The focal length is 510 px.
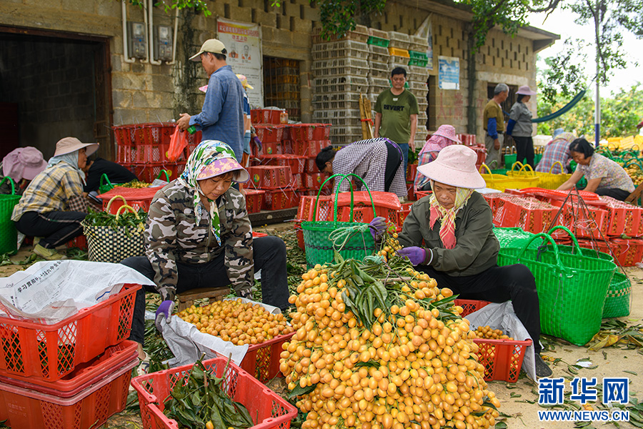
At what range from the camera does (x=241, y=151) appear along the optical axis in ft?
16.1

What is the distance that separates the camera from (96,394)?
2262mm

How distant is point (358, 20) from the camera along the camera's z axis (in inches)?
425

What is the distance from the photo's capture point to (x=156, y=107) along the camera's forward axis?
7.77m

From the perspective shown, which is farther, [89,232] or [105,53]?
[105,53]

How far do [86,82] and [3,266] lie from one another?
16.1ft

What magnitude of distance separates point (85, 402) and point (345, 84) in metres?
8.34

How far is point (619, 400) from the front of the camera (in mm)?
2570

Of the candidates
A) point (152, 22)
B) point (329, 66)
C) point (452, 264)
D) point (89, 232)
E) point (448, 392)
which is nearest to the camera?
point (448, 392)

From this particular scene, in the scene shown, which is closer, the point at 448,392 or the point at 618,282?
the point at 448,392

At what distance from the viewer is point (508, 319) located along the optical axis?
3.06m

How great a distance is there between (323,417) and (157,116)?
6.68 metres

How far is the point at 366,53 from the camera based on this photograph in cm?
1006

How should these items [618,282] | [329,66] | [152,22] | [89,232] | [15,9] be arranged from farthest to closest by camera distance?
[329,66], [152,22], [15,9], [89,232], [618,282]

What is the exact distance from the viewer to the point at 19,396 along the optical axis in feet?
7.23

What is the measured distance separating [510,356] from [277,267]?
156 centimetres

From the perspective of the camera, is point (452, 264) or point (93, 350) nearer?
point (93, 350)

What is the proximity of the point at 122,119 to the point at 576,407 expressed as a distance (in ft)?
22.4

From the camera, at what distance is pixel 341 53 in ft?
32.0

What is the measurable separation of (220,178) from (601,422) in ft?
7.63

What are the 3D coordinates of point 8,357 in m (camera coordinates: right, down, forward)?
(-1.33, 0.61, 2.17)

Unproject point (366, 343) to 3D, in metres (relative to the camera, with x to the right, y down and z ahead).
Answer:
(0.18, 0.52, 2.04)

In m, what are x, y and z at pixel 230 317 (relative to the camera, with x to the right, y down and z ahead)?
(-0.51, 0.58, 2.86)
